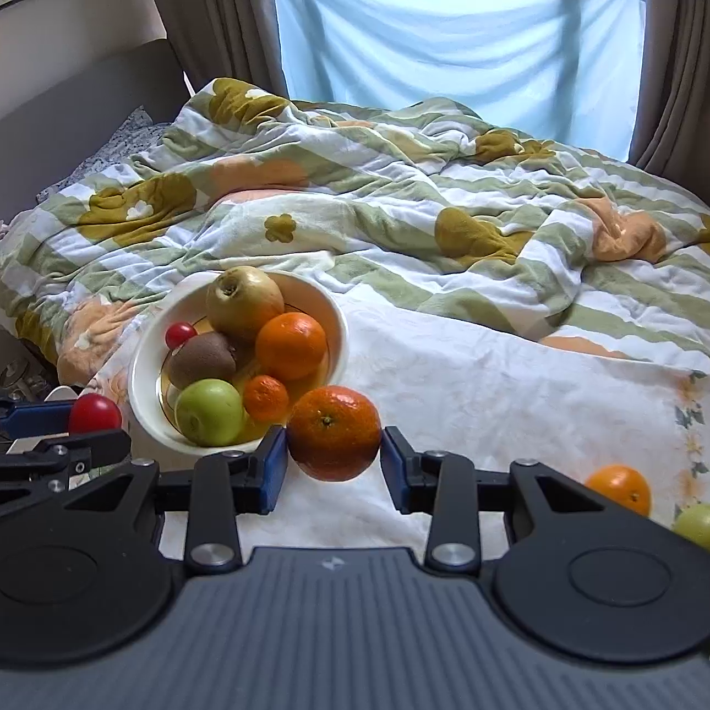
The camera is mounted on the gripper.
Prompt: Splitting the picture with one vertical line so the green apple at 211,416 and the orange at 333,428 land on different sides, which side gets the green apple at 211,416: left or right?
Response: Left.

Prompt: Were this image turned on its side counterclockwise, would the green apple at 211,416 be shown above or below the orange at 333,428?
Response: Below.

